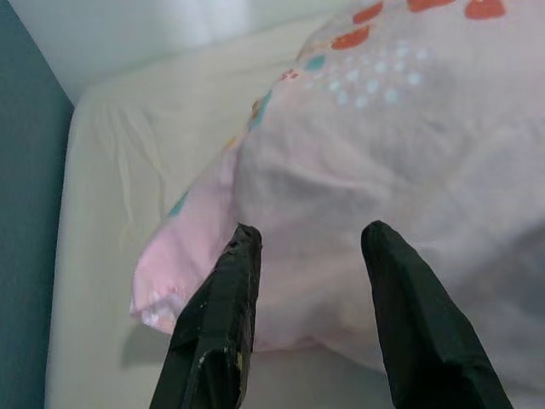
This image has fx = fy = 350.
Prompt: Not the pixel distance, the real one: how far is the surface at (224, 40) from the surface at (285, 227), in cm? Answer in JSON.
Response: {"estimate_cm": 77.0}

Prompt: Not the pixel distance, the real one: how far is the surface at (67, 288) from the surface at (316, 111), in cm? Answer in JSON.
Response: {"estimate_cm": 27.5}

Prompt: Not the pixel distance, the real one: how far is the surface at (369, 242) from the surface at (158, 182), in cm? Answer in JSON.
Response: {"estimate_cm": 36.1}

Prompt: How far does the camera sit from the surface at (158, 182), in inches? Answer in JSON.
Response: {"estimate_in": 16.4}

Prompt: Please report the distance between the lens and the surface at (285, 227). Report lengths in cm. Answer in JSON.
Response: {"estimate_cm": 18.0}

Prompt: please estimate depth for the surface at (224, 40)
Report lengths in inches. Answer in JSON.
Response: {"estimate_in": 32.5}

